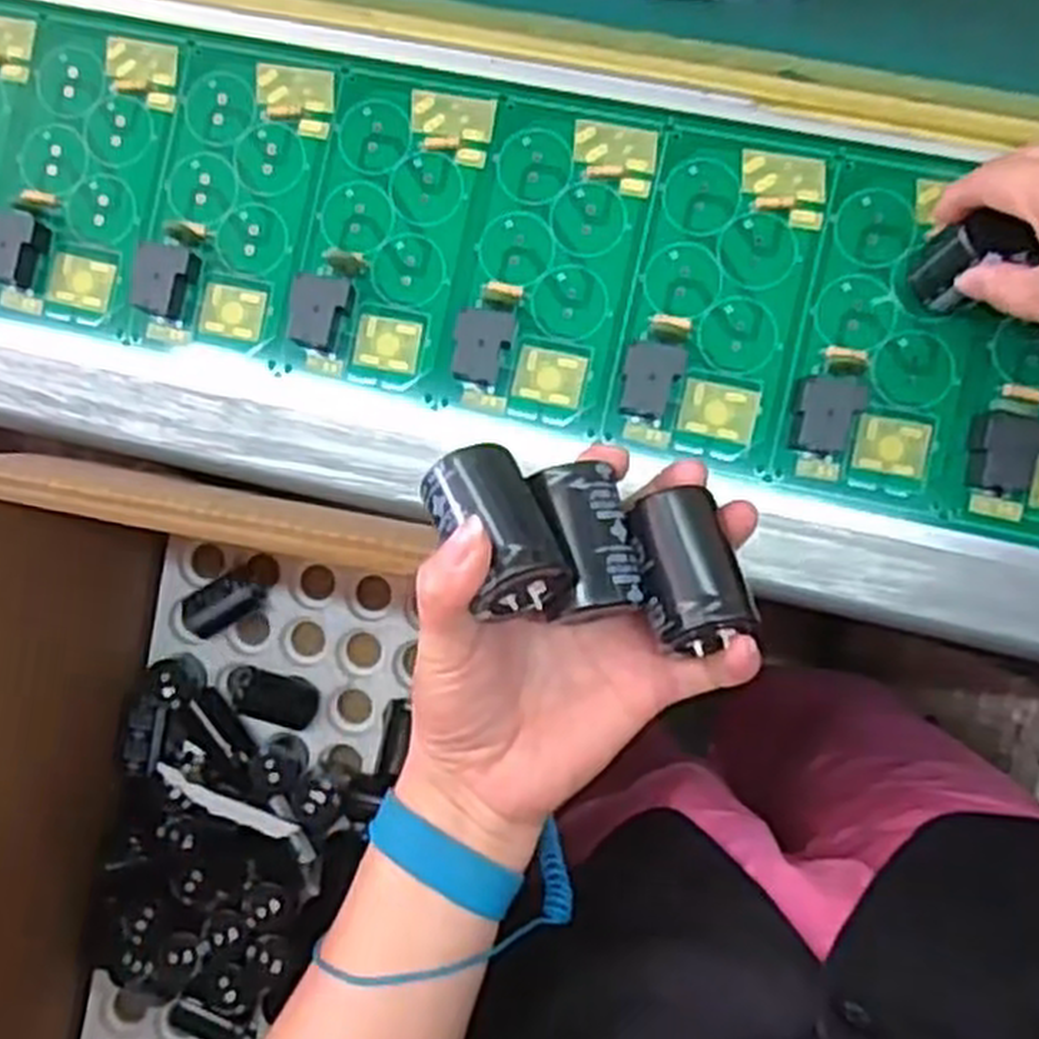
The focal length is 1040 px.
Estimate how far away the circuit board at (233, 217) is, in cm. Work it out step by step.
Edge pixels: (270, 51), (200, 343)
Real span ≈ 14.6 cm
Apparent span = √((270 - 200)² + (343 - 51)²) = 300 px
Depth = focal length · real span / apparent span = 1040 · 14.6 / 300 = 50.6 cm
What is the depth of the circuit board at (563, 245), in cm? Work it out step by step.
Edge pixels: (580, 109), (513, 418)
Real span ≈ 14.9 cm
Apparent span = √((580 - 513)² + (418 - 109)²) = 316 px
Depth = focal length · real span / apparent span = 1040 · 14.9 / 316 = 49.0 cm
